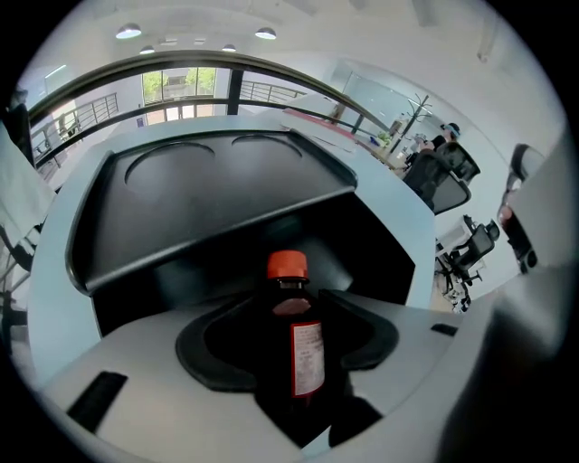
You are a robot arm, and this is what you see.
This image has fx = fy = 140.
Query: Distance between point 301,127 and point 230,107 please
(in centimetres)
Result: That's roughly 47.7 cm.
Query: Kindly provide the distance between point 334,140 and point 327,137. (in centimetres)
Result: That's roughly 2.8 cm.
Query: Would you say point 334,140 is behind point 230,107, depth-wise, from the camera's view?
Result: no
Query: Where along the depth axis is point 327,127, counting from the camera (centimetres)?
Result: Depth: 40.5 cm.
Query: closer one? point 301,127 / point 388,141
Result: point 301,127
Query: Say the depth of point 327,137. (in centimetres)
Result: Estimated at 42.6 cm.
